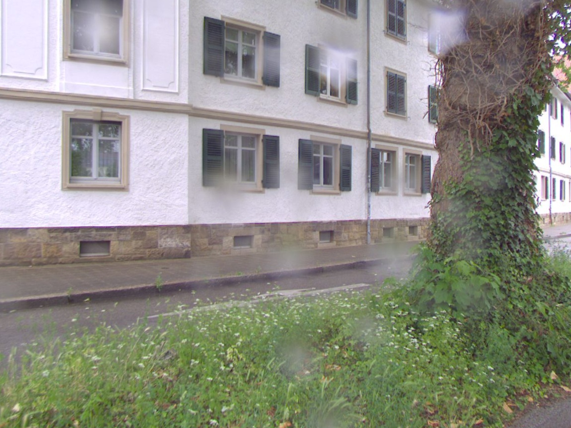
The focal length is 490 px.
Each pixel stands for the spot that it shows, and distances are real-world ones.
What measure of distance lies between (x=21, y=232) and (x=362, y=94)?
460 inches

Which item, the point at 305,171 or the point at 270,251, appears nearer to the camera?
the point at 270,251

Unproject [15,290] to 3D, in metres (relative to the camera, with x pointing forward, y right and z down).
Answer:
(8.38, -4.59, 1.25)

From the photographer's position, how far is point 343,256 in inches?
533

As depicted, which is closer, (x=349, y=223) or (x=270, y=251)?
(x=270, y=251)

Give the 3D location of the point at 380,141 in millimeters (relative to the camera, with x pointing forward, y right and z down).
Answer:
(18213, 3486, -2592)

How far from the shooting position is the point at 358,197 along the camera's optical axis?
57.3ft

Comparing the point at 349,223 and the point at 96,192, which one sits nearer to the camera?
the point at 96,192

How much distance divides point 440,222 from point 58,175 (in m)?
9.50

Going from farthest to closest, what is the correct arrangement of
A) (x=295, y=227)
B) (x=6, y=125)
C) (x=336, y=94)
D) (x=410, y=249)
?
(x=336, y=94) > (x=295, y=227) > (x=6, y=125) > (x=410, y=249)

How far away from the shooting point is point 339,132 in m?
16.6

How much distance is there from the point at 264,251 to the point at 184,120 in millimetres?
4299

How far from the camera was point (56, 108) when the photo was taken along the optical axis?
450 inches

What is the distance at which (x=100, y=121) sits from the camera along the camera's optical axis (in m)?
12.0

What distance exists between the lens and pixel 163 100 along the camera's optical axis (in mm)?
12381

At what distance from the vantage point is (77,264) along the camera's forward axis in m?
11.3

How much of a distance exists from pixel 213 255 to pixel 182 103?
3939 mm

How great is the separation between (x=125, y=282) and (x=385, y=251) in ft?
27.8

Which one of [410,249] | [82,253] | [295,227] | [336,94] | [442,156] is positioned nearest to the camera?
[410,249]

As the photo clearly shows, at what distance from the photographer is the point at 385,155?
741 inches

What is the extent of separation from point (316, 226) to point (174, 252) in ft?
16.5

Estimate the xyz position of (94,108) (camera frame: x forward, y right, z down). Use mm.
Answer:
(11721, -4568, -2444)

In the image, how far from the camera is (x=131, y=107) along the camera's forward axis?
12.1 meters
